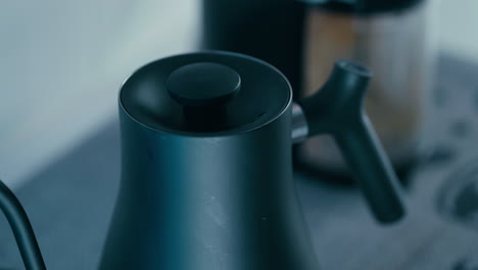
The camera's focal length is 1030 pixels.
> Estimate depth: pixel (257, 127).
[A] 0.259 metres [B] 0.465 metres
B
> How far away does the lid knob @ (203, 84) sit from the point where this was shot?
[A] 0.150 metres [B] 0.844 metres [C] 0.267 metres [D] 0.475 metres
D
> Estimate how far from the lens pixel (218, 213) is.
[A] 0.961 metres [B] 0.476 metres [C] 0.677 metres [D] 1.364 metres
B
